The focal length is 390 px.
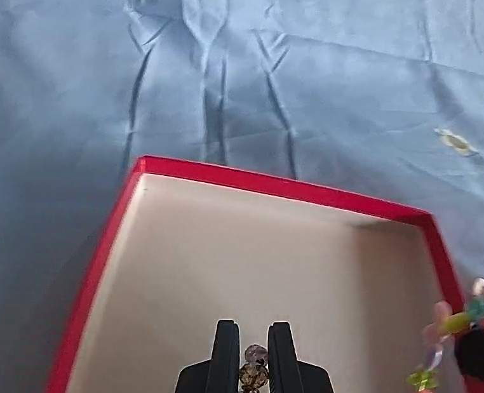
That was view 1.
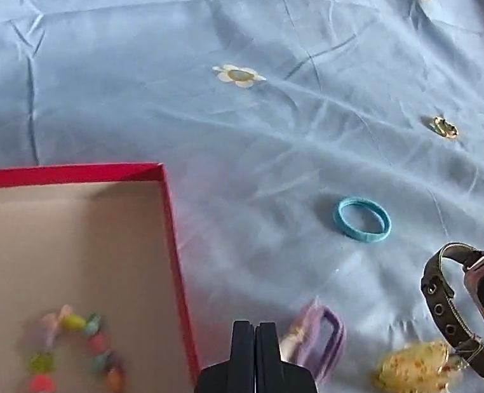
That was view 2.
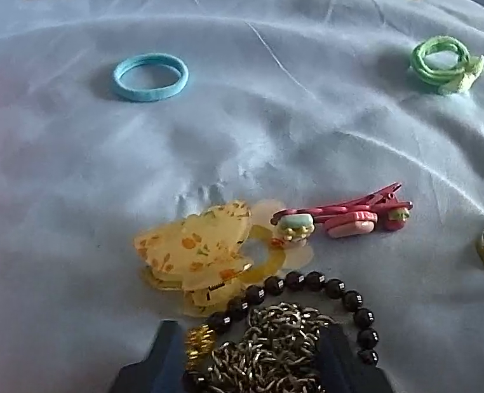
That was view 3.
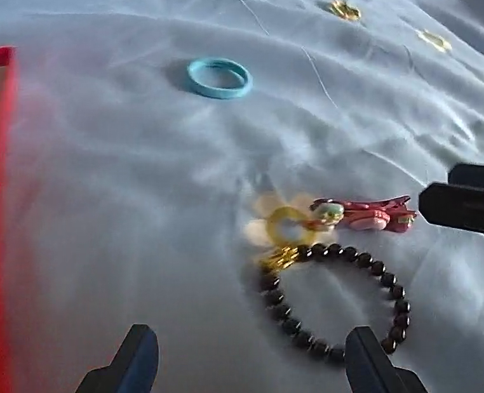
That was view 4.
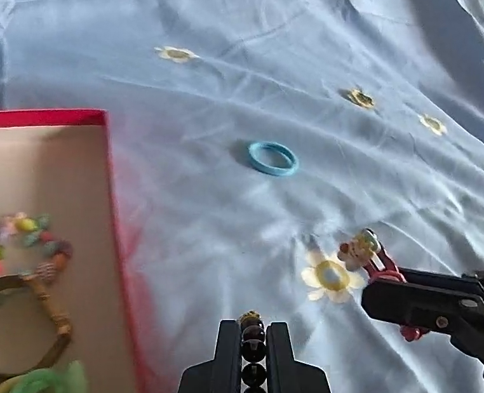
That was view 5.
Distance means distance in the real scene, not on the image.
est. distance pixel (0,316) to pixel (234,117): 243 millimetres.
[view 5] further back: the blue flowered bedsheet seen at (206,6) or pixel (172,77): The blue flowered bedsheet seen at (206,6).
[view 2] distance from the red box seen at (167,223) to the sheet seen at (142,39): 238 millimetres.
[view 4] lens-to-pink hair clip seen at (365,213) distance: 184 millimetres.
